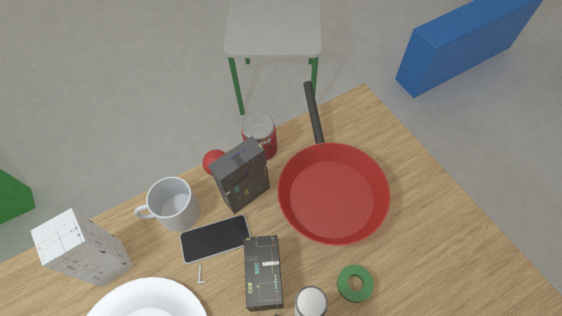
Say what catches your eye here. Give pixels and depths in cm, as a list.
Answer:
- box (241,174): 66.3 cm
- jar (261,132): 75.4 cm

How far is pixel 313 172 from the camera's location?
2.678 ft

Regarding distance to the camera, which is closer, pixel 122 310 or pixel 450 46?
pixel 122 310

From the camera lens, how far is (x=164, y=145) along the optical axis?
6.080 feet

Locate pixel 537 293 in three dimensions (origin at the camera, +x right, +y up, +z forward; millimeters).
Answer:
(496, -262, 677)

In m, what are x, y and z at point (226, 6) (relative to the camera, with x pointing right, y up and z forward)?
(-0.370, 1.034, 2.390)

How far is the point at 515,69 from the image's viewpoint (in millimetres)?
2037

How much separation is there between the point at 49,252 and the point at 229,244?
31.7cm

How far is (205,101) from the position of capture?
199.2 cm

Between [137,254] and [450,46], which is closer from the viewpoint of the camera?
[137,254]

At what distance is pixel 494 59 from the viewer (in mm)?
2083

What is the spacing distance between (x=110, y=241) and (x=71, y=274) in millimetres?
89

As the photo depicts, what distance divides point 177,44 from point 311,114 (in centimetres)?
169.0

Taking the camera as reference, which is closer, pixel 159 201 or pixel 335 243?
pixel 335 243

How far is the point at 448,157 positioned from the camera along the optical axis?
1769 millimetres

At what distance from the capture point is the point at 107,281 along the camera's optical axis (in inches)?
27.67

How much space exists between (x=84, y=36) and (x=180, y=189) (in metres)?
2.037

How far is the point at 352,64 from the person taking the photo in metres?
2.094
